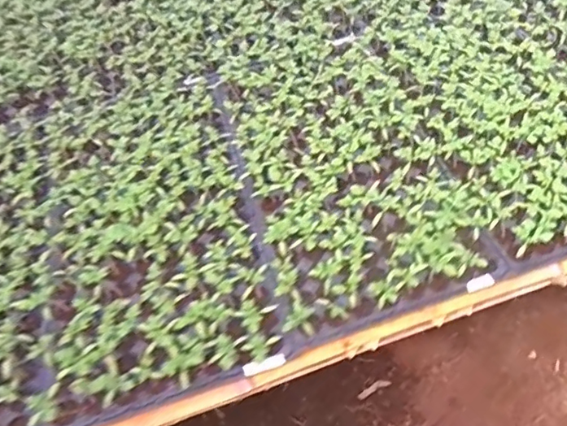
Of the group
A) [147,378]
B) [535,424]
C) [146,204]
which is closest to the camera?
[147,378]

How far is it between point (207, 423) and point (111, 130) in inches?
33.70

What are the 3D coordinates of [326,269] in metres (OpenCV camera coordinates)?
(0.056, 0.071, 0.668)

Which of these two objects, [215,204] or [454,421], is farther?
[454,421]

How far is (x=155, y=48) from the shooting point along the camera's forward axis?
1032 millimetres

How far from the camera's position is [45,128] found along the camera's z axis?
92.1cm

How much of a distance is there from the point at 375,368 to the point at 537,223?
891 mm

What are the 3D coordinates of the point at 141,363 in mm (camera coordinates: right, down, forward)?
(-156, 169, 626)

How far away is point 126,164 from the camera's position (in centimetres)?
84.0

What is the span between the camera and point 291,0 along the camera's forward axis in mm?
1087

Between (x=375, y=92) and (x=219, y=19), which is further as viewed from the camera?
(x=219, y=19)

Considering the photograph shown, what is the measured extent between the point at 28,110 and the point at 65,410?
565mm

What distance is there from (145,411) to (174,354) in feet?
0.259

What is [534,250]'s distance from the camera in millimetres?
678

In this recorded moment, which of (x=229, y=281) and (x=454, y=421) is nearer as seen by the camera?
(x=229, y=281)

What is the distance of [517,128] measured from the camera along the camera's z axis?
30.02 inches

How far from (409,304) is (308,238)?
0.508 ft

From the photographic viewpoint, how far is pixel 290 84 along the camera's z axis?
3.040 feet

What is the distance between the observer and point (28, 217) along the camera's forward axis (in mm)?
818

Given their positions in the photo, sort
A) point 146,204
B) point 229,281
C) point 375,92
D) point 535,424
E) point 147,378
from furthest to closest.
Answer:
1. point 535,424
2. point 375,92
3. point 146,204
4. point 229,281
5. point 147,378

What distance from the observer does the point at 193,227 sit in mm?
757

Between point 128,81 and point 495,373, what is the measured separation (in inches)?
44.53

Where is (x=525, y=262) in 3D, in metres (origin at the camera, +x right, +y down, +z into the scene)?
(0.323, 0.067, 0.678)
